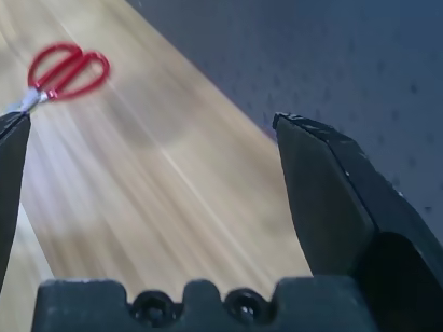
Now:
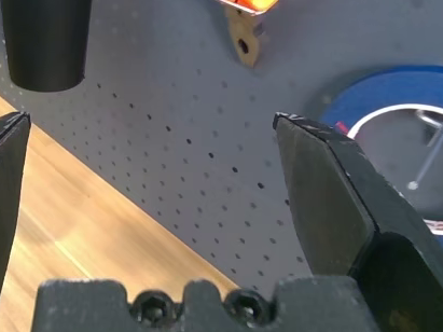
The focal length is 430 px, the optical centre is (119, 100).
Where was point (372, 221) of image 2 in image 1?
on the gripper
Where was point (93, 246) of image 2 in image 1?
[201, 158]
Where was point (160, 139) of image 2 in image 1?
[307, 43]
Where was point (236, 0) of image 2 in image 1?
out of view
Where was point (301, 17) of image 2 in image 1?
out of view
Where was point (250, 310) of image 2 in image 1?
on the gripper
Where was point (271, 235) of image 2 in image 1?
out of view
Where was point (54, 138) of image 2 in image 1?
[171, 41]
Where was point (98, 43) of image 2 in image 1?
out of view
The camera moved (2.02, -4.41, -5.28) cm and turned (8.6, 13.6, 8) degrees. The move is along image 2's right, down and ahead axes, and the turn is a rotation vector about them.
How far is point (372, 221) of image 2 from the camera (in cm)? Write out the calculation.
Match in image 1: it moves with the camera, so can't triangulate
Depth by eye ~ 7.8 cm
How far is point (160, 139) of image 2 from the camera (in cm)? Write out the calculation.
Match in image 1: (307, 43)
Lens distortion: small
Corrected for the turn = (307, 43) rotated by (-8.6, -13.6, -8) degrees = (189, 93)
Shift in y = 93 - 139 = -46 px
Pixels from centre = 93 - 100 = -7 px
Depth = (focal length * move down - pixels from centre * move ahead) / shift = (430 * (-4.41) - (-7) * (-5.28)) / (-46) = (-1896.3 - 36.96) / (-46) = -1933.26 / (-46) = 42.0 cm
